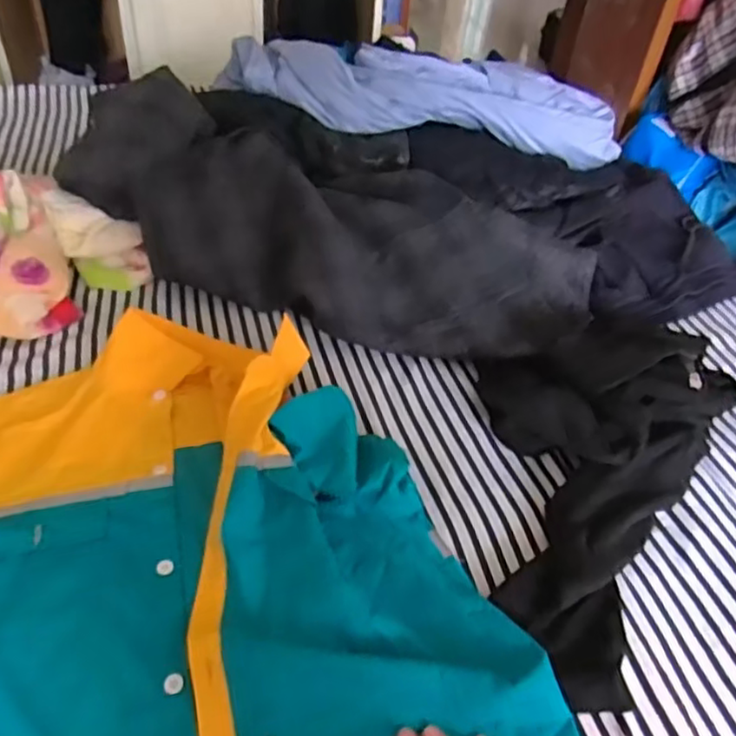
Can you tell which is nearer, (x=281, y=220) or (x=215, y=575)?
(x=215, y=575)

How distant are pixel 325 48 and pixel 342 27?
1146mm

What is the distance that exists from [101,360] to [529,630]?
0.582 meters

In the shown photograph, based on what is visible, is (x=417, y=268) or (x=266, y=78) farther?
(x=266, y=78)

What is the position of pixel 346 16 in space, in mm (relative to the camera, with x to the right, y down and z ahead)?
(-67, -1103, 2061)

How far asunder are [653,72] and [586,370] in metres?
1.682

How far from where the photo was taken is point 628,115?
6.930ft

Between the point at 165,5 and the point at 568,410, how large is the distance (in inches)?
62.72

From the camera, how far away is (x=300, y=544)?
610 mm

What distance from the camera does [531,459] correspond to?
0.754 metres

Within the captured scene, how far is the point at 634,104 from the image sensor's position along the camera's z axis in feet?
6.869

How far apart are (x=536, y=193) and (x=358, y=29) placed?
138.3 cm

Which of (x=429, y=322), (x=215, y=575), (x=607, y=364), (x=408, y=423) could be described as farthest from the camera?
(x=429, y=322)

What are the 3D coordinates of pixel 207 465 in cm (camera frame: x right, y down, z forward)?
(-17.4, 10.6, 71.5)

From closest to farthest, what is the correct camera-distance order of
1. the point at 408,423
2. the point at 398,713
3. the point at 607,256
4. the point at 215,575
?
1. the point at 398,713
2. the point at 215,575
3. the point at 408,423
4. the point at 607,256

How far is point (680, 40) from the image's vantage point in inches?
75.31

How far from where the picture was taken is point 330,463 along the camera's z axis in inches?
26.76

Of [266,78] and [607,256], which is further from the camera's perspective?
[266,78]

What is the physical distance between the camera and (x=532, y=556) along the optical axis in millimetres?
659

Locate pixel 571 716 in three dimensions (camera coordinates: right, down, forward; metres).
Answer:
(0.165, 0.283, 0.533)

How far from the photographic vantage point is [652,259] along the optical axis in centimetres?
101.4

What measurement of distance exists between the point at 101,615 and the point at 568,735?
1.352ft

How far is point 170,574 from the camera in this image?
0.626 metres
